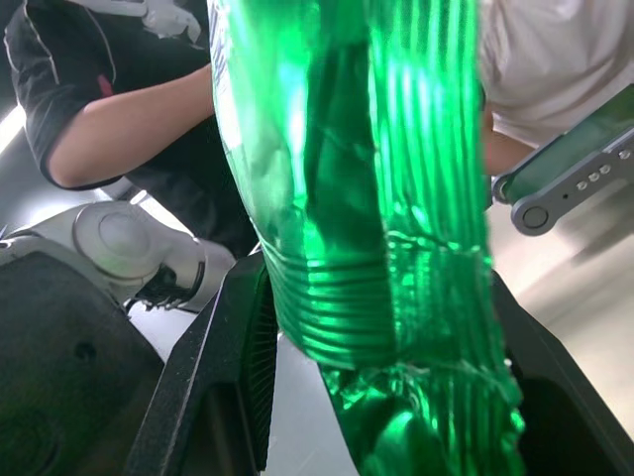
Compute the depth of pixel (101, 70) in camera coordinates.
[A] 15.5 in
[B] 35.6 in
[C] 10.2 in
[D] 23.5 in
D
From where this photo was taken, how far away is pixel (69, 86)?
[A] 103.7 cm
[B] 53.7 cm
B
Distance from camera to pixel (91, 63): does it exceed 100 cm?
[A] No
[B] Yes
A
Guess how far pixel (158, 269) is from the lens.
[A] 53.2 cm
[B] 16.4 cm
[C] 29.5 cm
C
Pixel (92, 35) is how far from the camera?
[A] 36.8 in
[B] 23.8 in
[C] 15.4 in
B
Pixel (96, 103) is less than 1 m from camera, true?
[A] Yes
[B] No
A
